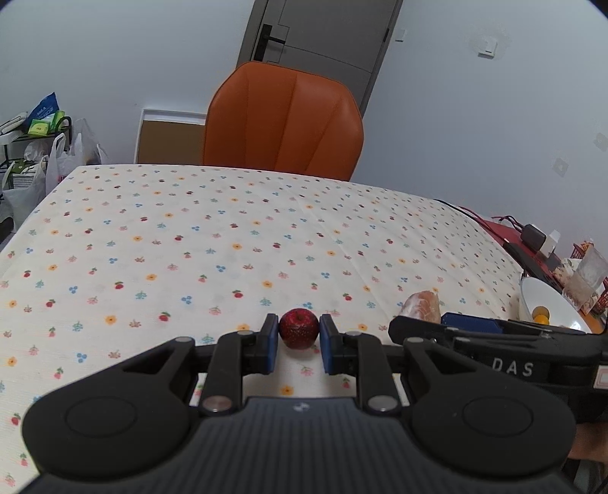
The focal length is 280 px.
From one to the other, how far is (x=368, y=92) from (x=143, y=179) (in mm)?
1764

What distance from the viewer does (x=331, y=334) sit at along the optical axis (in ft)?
0.38

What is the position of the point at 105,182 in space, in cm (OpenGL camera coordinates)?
(-22.7, 8.4, -26.4)

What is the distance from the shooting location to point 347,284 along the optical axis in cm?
23.9

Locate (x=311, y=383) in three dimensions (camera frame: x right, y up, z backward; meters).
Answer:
(0.007, -0.077, -0.156)

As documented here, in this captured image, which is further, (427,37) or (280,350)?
(427,37)

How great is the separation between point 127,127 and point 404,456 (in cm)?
183.0

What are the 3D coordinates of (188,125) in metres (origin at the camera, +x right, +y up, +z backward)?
(-0.612, 0.700, -1.342)

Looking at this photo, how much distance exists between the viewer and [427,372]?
7.1 cm

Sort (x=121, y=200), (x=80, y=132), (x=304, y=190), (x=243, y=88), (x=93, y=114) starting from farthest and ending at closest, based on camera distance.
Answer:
1. (x=93, y=114)
2. (x=80, y=132)
3. (x=243, y=88)
4. (x=304, y=190)
5. (x=121, y=200)

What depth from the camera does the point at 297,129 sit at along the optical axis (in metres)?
0.82

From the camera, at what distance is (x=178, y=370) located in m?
0.07

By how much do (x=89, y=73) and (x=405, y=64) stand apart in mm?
1829

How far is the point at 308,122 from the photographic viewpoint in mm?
812

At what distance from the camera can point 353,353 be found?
102mm

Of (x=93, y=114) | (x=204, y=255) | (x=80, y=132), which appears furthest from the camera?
(x=93, y=114)

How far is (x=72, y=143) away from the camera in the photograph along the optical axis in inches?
39.24

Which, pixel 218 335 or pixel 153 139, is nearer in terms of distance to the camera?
pixel 218 335

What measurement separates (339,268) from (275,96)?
0.71 meters

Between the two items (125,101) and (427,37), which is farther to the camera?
(125,101)

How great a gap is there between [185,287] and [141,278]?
3.5 centimetres

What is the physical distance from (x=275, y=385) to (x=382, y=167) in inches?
62.48

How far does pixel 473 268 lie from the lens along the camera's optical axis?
33.8cm
